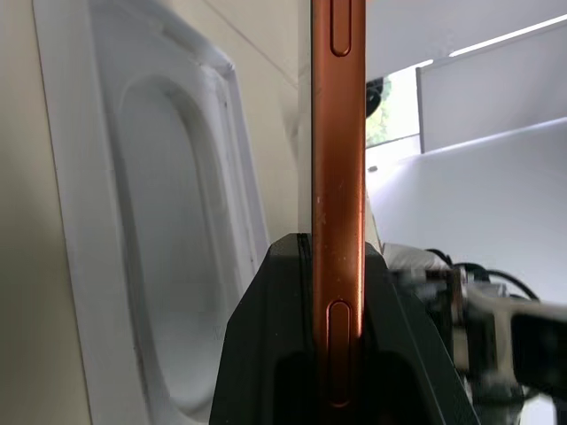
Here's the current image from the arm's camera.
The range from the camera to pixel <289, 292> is 6.9 centimetres.
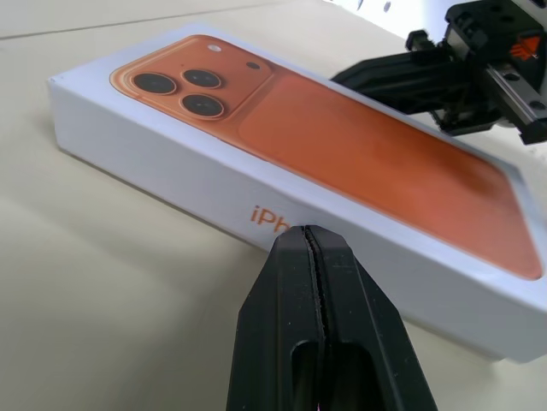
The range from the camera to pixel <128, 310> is 9.2 centimetres.
